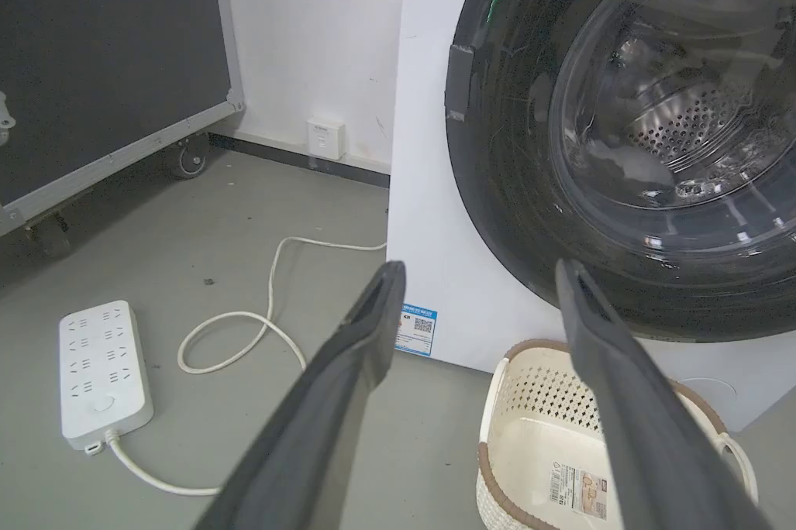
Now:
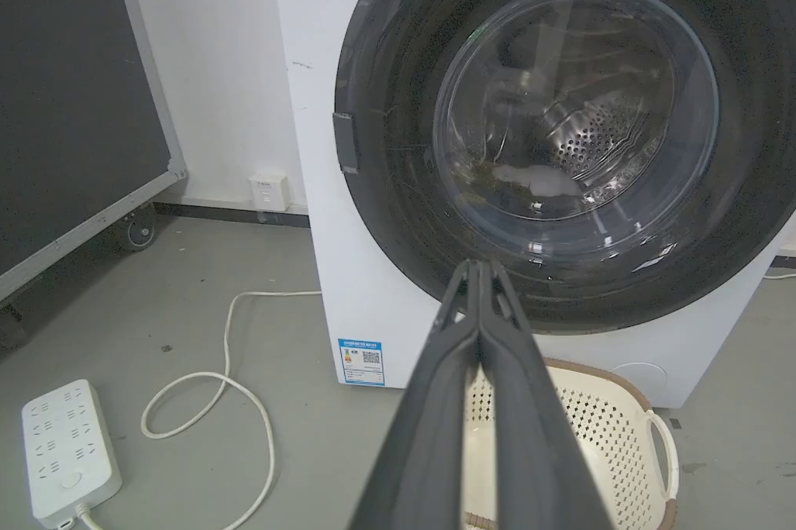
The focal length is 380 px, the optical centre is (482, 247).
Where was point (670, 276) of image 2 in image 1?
[790, 293]
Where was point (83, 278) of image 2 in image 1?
[131, 198]
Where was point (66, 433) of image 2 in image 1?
[102, 353]
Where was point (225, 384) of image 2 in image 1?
[266, 328]
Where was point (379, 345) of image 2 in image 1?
[434, 315]
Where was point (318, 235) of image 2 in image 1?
[397, 187]
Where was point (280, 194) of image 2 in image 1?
[335, 142]
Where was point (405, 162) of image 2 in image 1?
[518, 116]
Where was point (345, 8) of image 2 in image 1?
out of view
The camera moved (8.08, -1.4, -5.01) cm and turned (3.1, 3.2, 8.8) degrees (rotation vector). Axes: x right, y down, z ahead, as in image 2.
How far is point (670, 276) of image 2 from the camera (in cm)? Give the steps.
In image 1: (790, 293)
Lens distortion: too large to triangulate
Estimated depth: about 45.2 cm
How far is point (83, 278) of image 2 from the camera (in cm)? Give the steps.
In image 1: (131, 198)
Lens distortion: too large to triangulate
Estimated depth: about 87.8 cm
